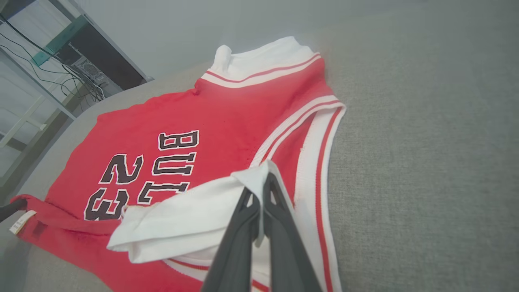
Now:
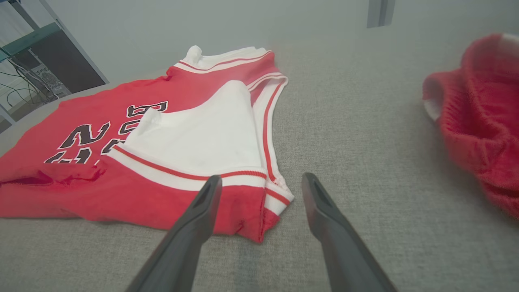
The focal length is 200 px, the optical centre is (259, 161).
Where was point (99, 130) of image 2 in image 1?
[134, 165]
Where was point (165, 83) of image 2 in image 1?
[195, 100]
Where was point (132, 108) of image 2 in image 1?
[163, 137]
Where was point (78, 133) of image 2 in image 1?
[115, 166]
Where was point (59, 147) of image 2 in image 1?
[100, 181]
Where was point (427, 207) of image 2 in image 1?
out of view
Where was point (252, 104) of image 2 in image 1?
[299, 148]
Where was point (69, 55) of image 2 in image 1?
[104, 45]
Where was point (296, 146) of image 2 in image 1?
[364, 234]
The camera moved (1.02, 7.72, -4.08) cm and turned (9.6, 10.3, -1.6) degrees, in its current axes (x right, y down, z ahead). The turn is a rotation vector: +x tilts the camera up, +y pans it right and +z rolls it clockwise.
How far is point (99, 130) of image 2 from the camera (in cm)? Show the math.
Same point in image 1: (134, 165)
Lens distortion: small
Without the rotation = (134, 165) rotated by (-9.6, -10.3, 1.6) degrees = (73, 198)
Shift in y = 198 − 130 = 68 px
Pixels from centre = 198 − 161 = 37 px
Depth = (focal length × move down − pixels from centre × move ahead) / shift = (200 × 7.72 − 37 × (-4.08)) / 68 = (1544 − (-150.96)) / 68 = 1694.96 / 68 = 24.9 cm
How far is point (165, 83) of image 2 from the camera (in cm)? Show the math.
Same point in image 1: (195, 100)
Lens distortion: small
Without the rotation = (195, 100) rotated by (-9.6, -10.3, 1.6) degrees = (157, 130)
Shift in y = 130 − 83 = 47 px
Pixels from centre = 130 − 161 = -31 px
Depth = (focal length × move down − pixels from centre × move ahead) / shift = (200 × 7.72 − (-31) × (-4.08)) / 47 = (1544 − 126.48) / 47 = 1417.52 / 47 = 30.2 cm
